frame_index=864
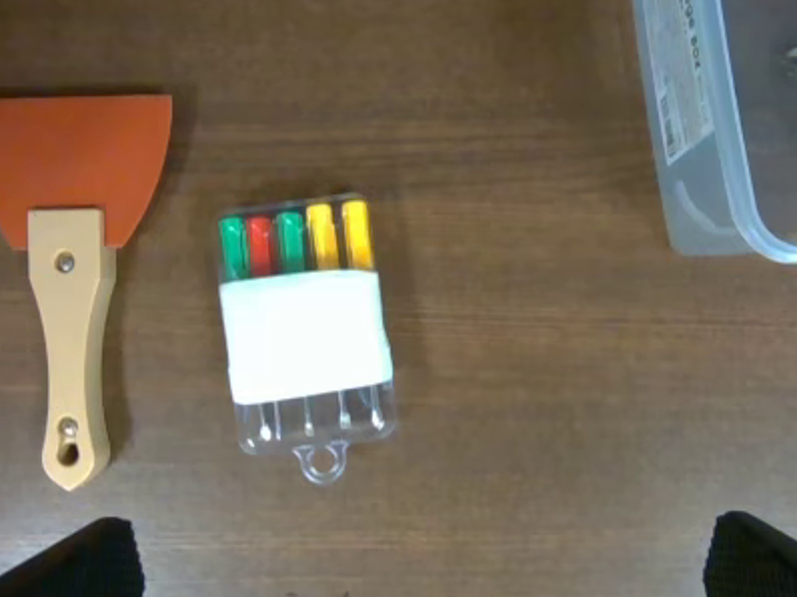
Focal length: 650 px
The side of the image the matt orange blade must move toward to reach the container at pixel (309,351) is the right.
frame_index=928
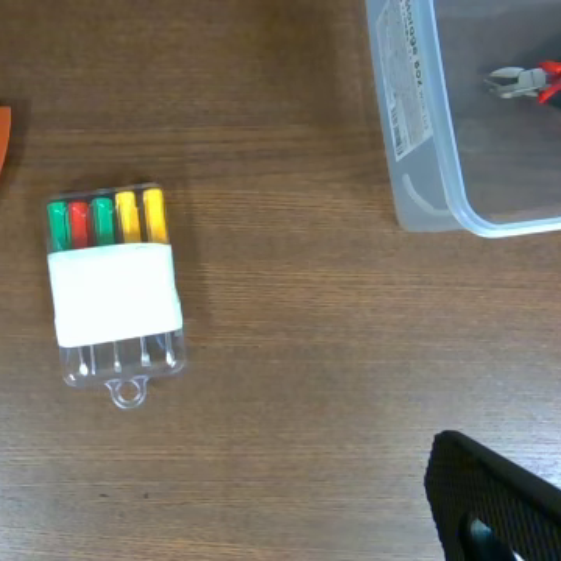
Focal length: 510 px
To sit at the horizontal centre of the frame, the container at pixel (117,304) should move right.
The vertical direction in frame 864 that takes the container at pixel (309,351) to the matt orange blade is up.
